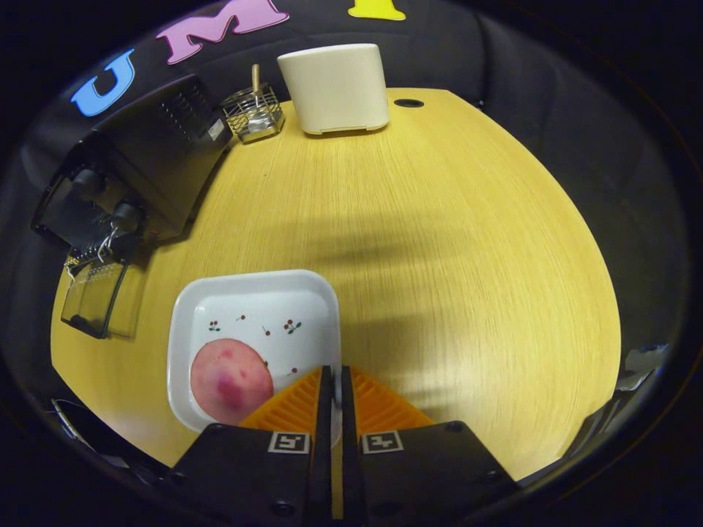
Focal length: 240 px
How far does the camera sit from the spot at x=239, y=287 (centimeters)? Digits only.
18.1
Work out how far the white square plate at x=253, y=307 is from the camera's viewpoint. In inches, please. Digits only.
7.0
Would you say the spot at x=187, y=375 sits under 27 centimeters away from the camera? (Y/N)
Y
